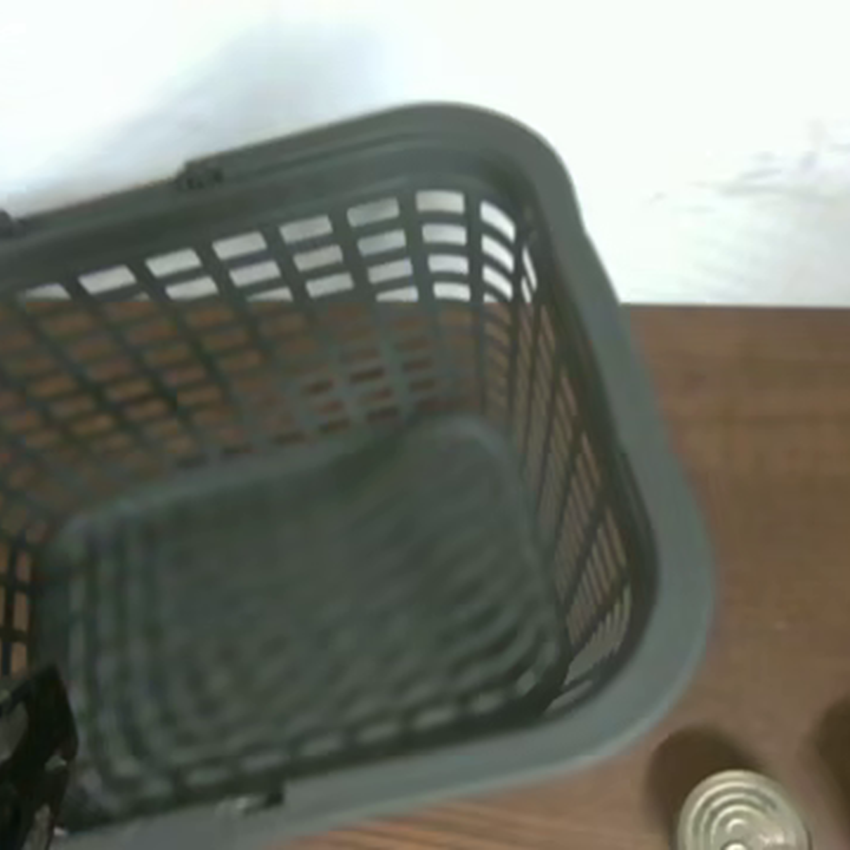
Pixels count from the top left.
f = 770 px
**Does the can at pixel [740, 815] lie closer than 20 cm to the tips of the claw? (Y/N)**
N

